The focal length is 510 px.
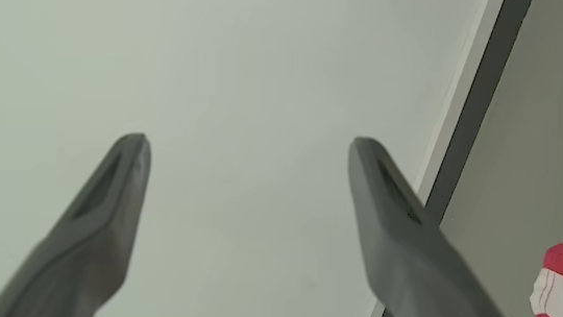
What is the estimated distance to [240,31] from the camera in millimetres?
661

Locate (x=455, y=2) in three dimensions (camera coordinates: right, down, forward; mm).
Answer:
(238, -215, 695)

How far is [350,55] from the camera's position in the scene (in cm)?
70.7

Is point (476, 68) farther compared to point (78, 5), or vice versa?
point (476, 68)

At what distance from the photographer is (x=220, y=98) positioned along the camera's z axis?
0.706 metres

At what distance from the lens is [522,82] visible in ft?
2.371

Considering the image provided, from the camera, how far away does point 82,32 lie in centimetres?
62.6

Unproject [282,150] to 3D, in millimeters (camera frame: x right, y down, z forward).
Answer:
(-1, -13, 769)

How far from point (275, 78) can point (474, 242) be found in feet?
1.319

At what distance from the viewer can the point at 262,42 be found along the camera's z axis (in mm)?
674

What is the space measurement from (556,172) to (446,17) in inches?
9.79

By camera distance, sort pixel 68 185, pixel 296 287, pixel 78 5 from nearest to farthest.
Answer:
pixel 78 5
pixel 68 185
pixel 296 287

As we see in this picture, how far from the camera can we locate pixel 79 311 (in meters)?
0.078

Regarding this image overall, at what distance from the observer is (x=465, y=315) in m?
0.073

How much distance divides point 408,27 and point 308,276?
18.16 inches

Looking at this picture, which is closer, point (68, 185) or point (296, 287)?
point (68, 185)

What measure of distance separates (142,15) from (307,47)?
22.3 cm

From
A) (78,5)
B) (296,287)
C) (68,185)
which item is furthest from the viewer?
(296,287)

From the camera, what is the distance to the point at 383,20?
27.15 inches

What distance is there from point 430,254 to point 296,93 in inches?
25.59

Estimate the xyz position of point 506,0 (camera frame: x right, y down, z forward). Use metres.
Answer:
(0.308, -0.218, 0.696)
